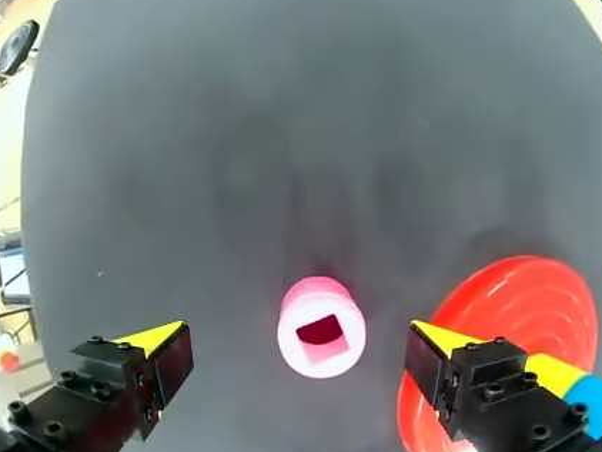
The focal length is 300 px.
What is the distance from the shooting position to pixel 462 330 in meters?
0.136

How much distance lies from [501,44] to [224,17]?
0.219 meters

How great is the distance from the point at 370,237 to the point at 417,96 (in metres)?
0.096

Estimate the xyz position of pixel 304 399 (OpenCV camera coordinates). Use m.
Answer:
(0.001, 0.101, 0.154)

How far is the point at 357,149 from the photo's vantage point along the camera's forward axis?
0.166 m

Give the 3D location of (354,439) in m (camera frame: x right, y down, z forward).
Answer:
(0.032, 0.132, 0.150)

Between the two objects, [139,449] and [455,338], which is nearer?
[455,338]

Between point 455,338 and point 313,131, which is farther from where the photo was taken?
point 313,131

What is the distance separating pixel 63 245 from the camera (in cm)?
16.9

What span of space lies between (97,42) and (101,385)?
0.274 meters

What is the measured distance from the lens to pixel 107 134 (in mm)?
174

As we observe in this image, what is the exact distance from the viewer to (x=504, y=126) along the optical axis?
0.165 metres

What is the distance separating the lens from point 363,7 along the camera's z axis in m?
0.176

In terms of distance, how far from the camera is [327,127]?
16.8 cm

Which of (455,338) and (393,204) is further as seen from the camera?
(393,204)

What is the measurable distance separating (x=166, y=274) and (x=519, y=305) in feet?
0.674

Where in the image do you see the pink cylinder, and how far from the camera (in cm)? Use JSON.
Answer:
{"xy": [323, 330], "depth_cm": 10.9}

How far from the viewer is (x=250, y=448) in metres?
0.152
